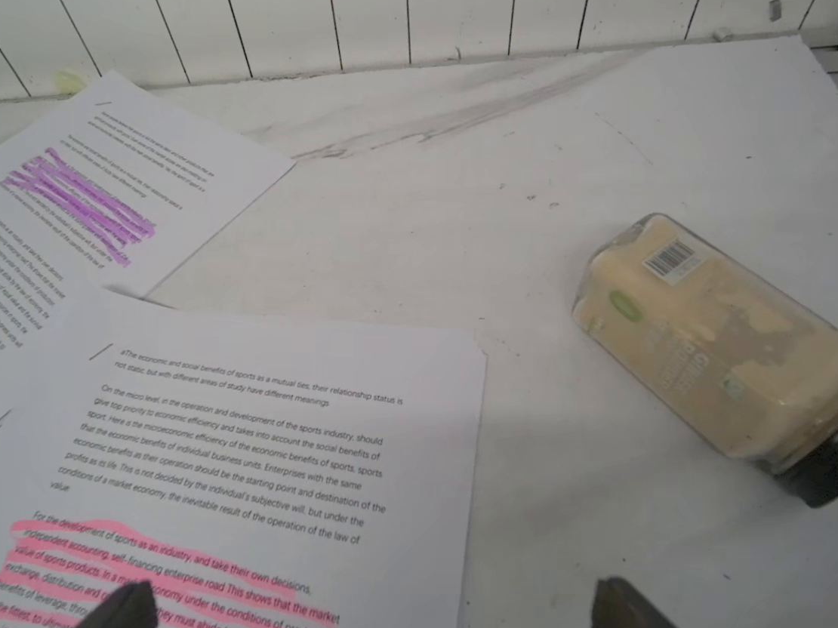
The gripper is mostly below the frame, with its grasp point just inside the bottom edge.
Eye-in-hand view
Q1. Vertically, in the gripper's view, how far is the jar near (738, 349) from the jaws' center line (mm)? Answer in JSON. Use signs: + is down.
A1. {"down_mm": -2}

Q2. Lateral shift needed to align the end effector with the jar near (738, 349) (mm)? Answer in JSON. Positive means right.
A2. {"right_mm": 126}

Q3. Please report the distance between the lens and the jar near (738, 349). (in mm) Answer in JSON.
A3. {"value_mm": 174}

